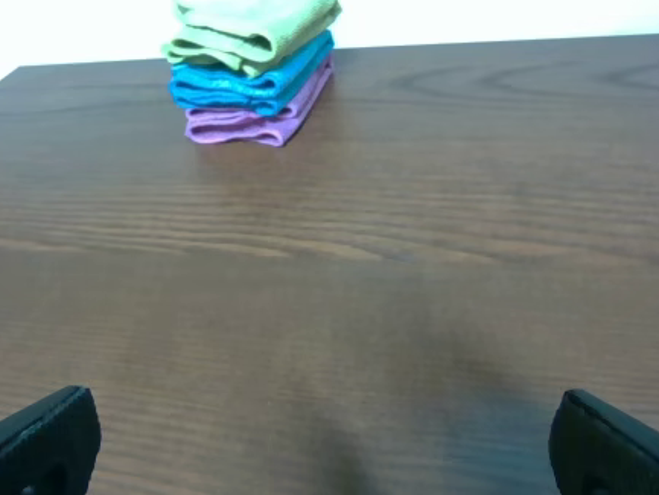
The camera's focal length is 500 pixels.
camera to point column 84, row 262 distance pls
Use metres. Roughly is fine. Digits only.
0.35

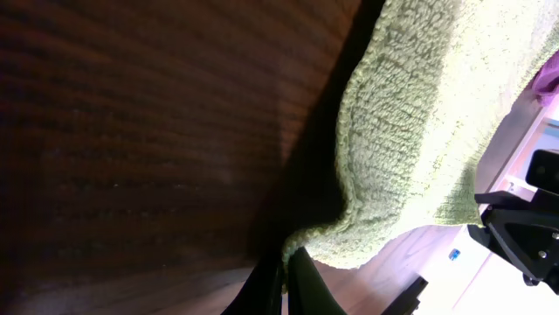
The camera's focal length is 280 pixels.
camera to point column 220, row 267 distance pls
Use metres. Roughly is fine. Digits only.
0.08

